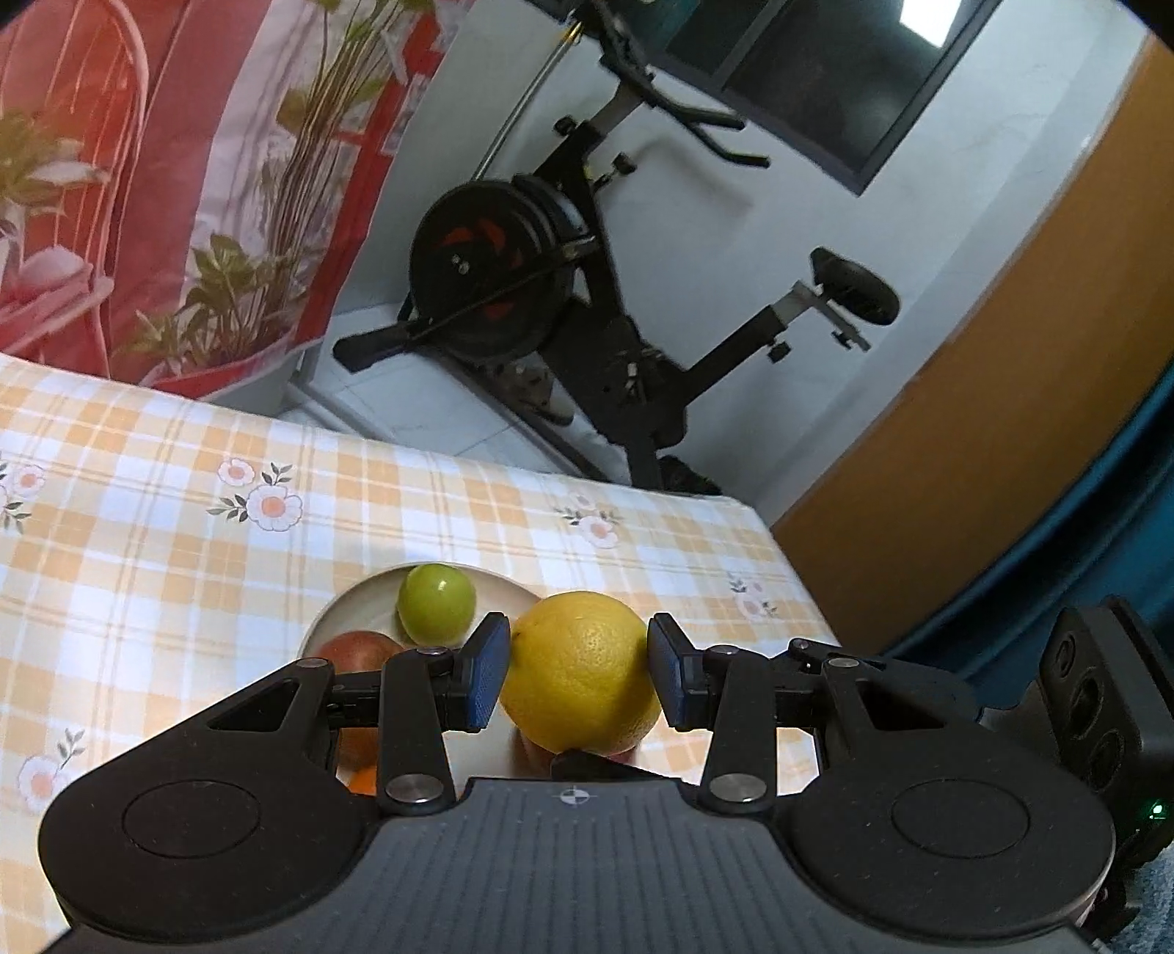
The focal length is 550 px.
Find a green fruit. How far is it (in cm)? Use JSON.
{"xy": [438, 597], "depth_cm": 28.5}
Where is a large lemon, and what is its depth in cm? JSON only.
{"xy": [577, 687], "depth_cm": 14.5}
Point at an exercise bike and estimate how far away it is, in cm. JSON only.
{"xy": [499, 253], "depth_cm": 119.0}
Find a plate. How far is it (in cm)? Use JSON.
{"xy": [495, 753], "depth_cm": 28.0}
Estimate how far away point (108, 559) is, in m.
0.23
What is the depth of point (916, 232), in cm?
102.3
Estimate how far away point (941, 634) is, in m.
0.78
